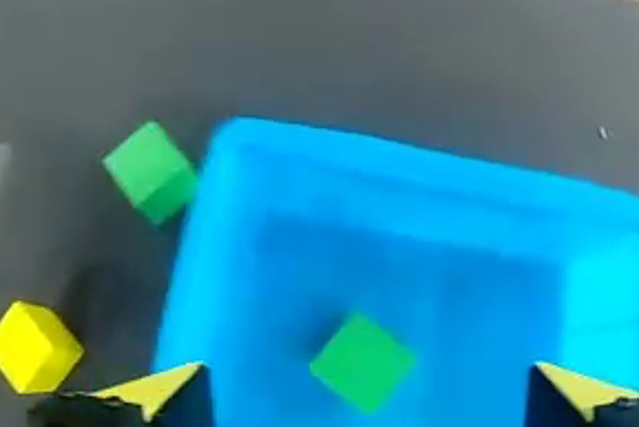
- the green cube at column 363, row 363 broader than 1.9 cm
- yes
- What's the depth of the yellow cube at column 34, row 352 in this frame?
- 15.0 cm
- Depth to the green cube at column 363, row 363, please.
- 16.4 cm
